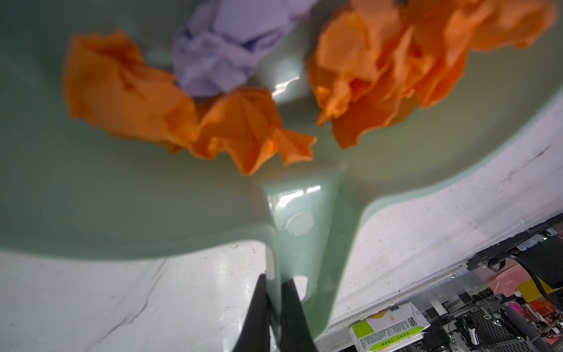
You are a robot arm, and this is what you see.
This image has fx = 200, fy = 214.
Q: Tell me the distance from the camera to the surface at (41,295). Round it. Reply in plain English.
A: Close to 0.09 metres.
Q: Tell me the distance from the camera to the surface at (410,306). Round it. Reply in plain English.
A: Close to 0.41 metres.
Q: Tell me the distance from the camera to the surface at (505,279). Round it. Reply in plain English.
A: Close to 0.59 metres.
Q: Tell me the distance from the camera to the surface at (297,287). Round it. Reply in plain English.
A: Close to 0.09 metres.
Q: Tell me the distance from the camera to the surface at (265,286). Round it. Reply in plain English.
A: Close to 0.07 metres.
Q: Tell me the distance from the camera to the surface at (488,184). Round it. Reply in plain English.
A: Close to 0.16 metres.
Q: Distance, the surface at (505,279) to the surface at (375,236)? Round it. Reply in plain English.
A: It's about 0.78 metres.
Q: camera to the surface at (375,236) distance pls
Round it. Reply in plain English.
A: The camera is 0.16 metres from the surface at (375,236).
